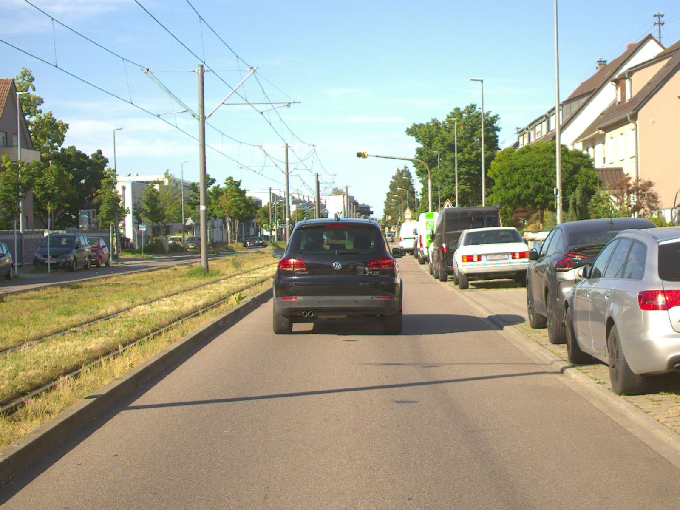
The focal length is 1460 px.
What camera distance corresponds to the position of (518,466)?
30.9 ft

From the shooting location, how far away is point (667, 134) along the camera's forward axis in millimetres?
62083

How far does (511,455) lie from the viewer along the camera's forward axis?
9.86 metres

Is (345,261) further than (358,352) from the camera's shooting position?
Yes

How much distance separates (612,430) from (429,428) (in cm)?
139

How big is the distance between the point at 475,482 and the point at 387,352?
8.86 meters

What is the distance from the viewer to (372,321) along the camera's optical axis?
20.2 m

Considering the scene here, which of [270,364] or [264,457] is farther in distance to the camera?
[270,364]

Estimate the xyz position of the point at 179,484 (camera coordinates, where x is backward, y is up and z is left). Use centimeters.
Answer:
(-882, -138, 97)

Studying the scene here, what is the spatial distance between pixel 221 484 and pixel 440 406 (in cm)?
396

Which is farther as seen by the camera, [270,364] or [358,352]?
[358,352]

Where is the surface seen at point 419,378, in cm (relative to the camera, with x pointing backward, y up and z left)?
(-1475, -124, -81)

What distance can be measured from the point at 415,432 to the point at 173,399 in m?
2.79

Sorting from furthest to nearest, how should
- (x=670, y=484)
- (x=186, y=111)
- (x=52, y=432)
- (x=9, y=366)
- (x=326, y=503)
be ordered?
(x=186, y=111)
(x=9, y=366)
(x=52, y=432)
(x=670, y=484)
(x=326, y=503)

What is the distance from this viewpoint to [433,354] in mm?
17573

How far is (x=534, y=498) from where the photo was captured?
8.33 metres

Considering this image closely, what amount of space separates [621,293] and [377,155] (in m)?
66.7

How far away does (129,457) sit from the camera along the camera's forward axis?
974cm

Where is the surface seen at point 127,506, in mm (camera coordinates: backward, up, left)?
(-8095, -1385, 1177)

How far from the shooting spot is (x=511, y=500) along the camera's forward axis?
8188 mm

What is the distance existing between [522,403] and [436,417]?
1.36m

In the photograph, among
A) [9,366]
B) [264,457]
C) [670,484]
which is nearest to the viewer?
[670,484]

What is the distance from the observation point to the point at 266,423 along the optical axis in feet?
37.2
